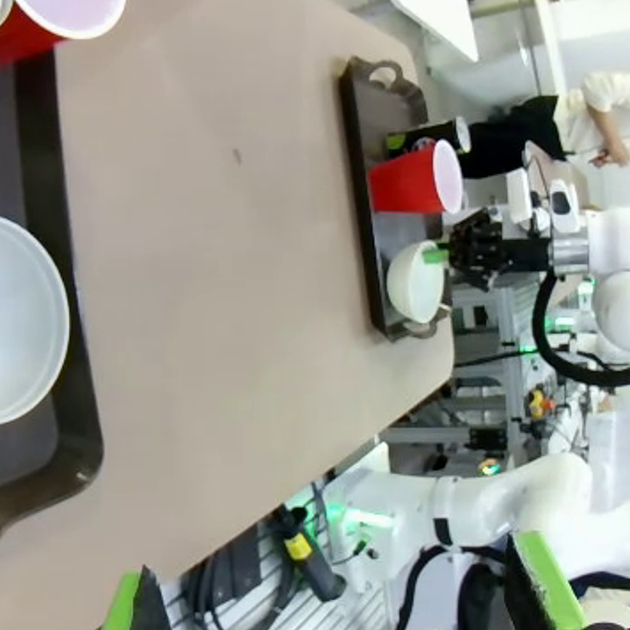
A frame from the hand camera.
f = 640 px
Prompt: Distance of the red plastic cup seen at column 419, row 183 from the lens?
Options: 31.6 inches | 51.4 inches
Response: 31.6 inches

Prompt: Give me the width of the red plastic cup seen at column 419, row 183, please.
Options: 1.7 inches | 3.1 inches
Response: 3.1 inches

